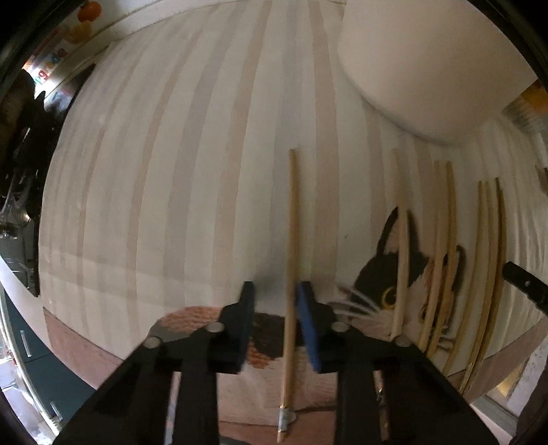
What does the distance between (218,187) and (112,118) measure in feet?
0.53

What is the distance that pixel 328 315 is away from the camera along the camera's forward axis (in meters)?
0.09

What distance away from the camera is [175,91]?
142mm

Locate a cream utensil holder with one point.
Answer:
(427, 65)

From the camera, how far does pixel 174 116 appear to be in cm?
13.9

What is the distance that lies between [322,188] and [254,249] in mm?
57

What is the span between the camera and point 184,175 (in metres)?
0.14

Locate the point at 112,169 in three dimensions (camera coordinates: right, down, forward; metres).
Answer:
(-0.145, -0.057, 0.141)

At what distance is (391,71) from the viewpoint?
0.09m

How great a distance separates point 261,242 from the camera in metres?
0.13

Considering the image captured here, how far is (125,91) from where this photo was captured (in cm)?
14.8

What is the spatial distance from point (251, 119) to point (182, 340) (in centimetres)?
14.1

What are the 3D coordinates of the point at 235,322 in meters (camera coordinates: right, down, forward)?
(-0.017, 0.039, 0.084)

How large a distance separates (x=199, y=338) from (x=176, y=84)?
203 mm

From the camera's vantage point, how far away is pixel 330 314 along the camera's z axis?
0.09 m
